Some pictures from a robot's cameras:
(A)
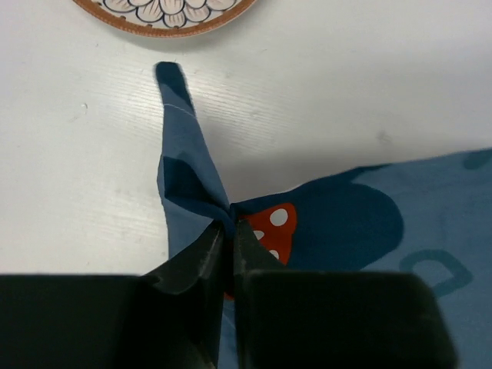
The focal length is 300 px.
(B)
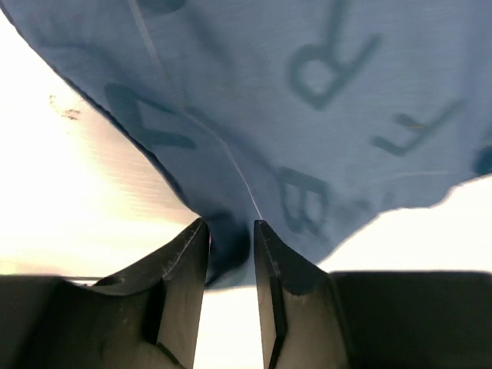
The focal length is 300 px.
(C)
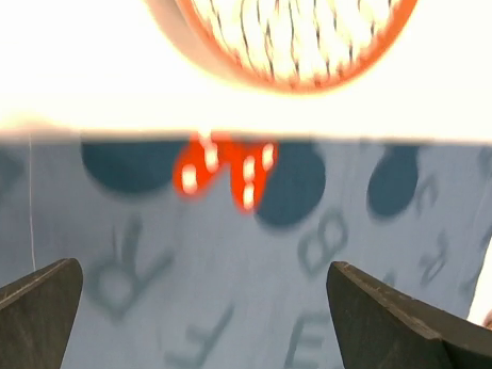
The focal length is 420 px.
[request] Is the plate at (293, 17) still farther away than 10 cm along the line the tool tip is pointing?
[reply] yes
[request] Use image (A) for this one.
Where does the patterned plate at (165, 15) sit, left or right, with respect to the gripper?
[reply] left
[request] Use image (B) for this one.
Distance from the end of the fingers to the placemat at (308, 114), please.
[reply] 10 cm
